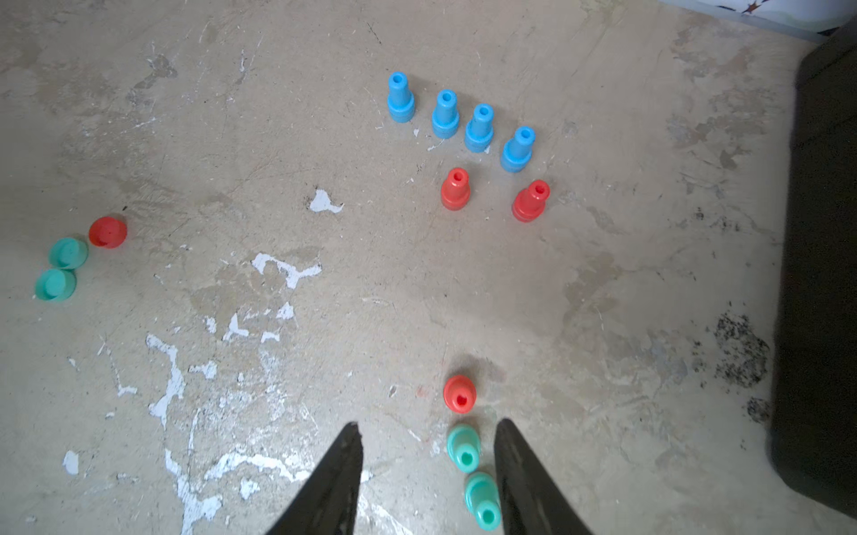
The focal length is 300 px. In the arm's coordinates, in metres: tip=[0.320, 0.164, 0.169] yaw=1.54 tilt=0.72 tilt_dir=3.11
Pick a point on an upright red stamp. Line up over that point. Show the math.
Upright red stamp: pixel (459, 393)
Where the gripper would land: (426, 384)
Offset right in the picture ≈ 0.023 m
Offset up in the picture ≈ -0.002 m
Picture right, in the arm's axes = (cos(yaw), sin(yaw)) = (cos(1.54), sin(1.54)) = (0.031, 1.000)
Picture up, in the arm's axes = (-sin(yaw), cos(yaw)) = (-1.000, 0.031)
Move = offset right · picture right + offset up · picture up = 0.023 · (0.031, 1.000) + (-0.002) · (-1.000, 0.031) = (0.003, 0.023) m
Goal = tip + move = (0.320, 0.164) + (0.003, 0.023) = (0.323, 0.187) m
Length of the move = √(0.003² + 0.023²) = 0.023 m
Lined up already (within 0.02 m)? 0.023 ≥ 0.02, so no
